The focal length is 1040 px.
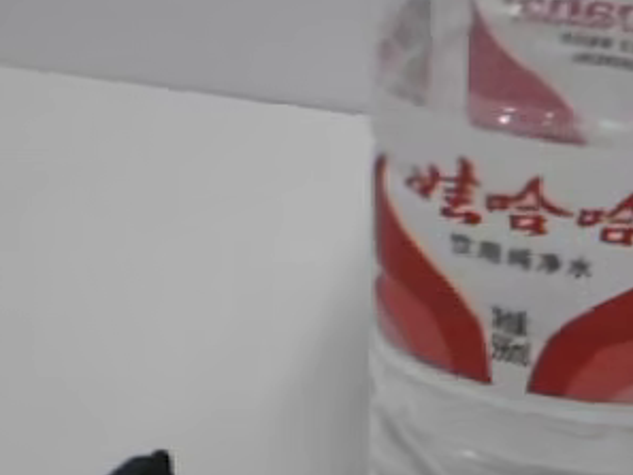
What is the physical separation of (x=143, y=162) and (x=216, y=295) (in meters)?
0.088

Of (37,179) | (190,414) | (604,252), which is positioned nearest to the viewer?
(604,252)

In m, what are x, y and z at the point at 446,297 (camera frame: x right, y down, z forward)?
(0.019, 0.009, 0.157)

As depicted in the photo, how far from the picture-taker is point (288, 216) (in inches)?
15.32

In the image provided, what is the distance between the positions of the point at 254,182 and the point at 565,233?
0.898 ft

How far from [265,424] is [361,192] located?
4.91 inches

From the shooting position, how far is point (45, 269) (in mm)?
366

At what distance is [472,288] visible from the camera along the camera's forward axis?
15.3 cm

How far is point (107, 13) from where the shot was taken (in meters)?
0.456

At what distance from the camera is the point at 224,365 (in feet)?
1.067

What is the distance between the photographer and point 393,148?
0.152 metres

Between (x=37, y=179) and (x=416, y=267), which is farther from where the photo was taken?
(x=37, y=179)

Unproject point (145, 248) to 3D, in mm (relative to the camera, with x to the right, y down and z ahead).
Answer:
(-58, 4, 375)

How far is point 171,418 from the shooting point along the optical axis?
1.009 ft

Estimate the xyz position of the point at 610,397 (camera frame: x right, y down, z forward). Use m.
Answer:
(0.045, 0.024, 0.155)

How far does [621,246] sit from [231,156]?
0.294m

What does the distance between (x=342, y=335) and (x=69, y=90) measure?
7.56 inches

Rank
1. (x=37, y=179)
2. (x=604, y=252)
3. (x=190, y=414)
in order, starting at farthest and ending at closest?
(x=37, y=179), (x=190, y=414), (x=604, y=252)

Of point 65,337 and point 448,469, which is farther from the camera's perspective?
point 65,337

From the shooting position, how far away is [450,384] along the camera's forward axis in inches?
6.56

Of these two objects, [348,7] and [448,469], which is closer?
[448,469]

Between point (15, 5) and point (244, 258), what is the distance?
6.74 inches

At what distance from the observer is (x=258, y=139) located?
43.1 centimetres
